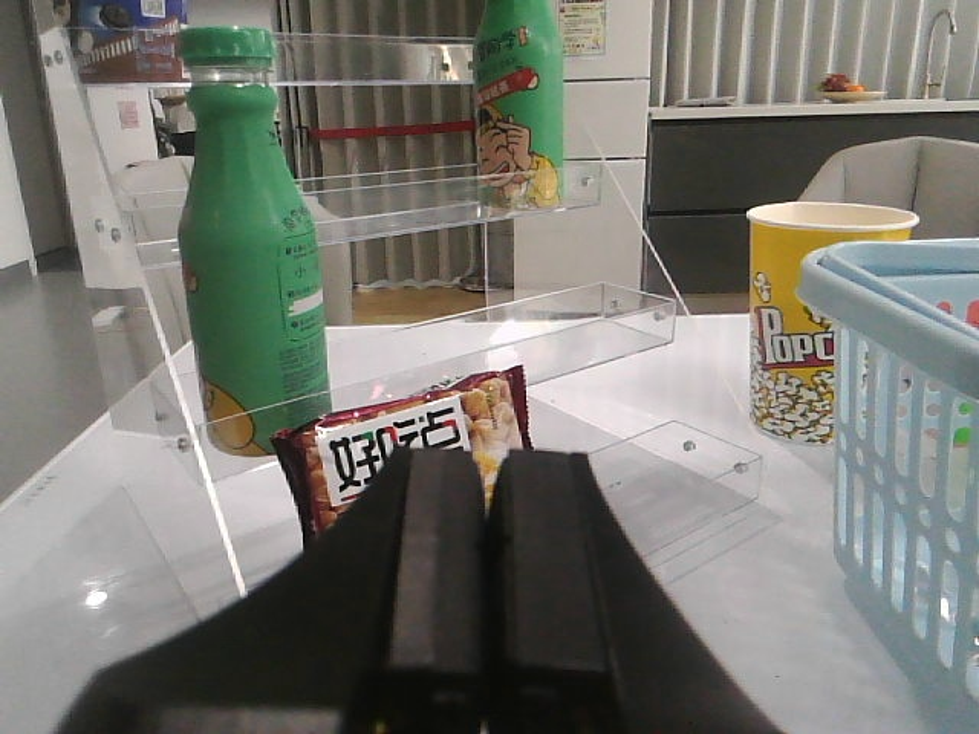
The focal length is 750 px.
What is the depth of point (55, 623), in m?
0.42
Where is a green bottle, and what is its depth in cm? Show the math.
Location: (247, 236)
Endpoints: (181, 247), (314, 229)
Apparent size = sqrt((314 - 181)**2 + (247 - 229)**2) = 134 px
Physical size ~ 6.2 cm
Depth = focal length * physical size / apparent size = 750 * 6.2 / 134 = 34.7 cm
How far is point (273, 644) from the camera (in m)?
0.07
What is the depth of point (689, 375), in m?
0.75
